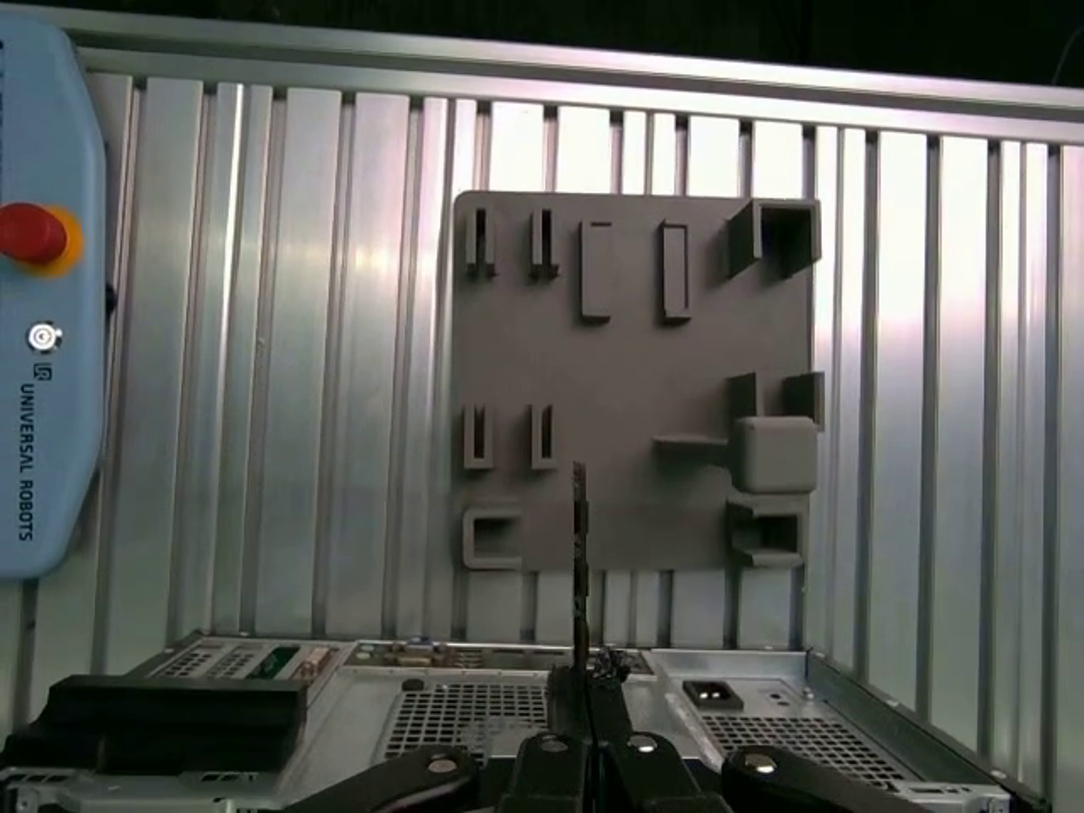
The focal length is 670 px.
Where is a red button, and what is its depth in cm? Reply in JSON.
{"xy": [31, 232], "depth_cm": 32.1}
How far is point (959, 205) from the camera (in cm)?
41.1
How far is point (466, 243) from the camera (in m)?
0.363
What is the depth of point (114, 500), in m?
0.372
